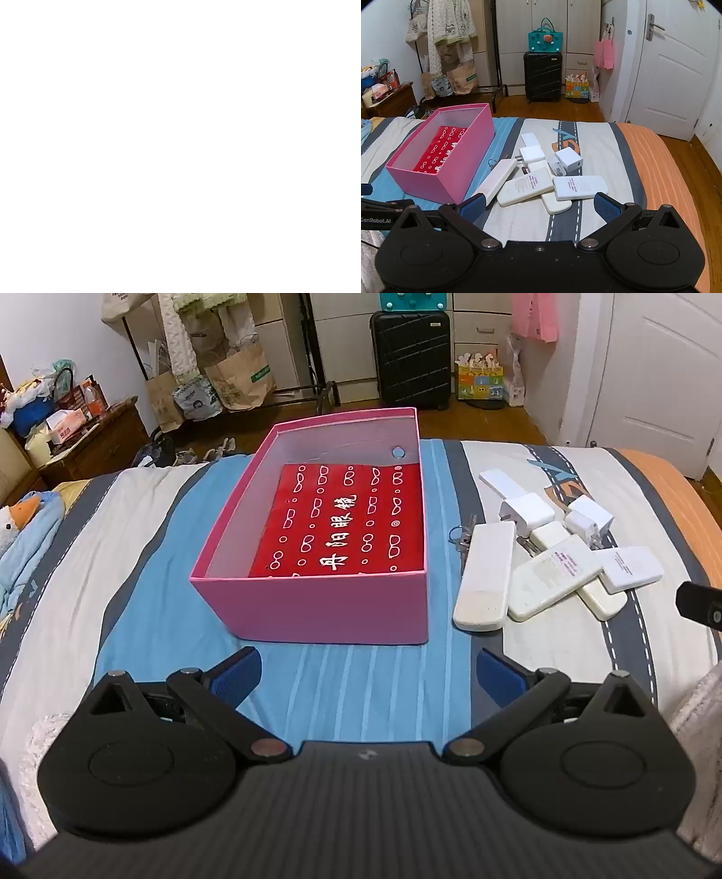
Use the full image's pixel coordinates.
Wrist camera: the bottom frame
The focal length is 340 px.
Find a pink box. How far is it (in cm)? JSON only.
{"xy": [316, 609], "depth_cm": 28.1}
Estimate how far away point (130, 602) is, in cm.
41.2
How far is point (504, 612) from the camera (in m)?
0.30
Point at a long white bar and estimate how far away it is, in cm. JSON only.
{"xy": [486, 575], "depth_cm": 33.7}
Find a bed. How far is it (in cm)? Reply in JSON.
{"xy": [136, 572], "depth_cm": 44.9}
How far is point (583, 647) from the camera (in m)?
0.29
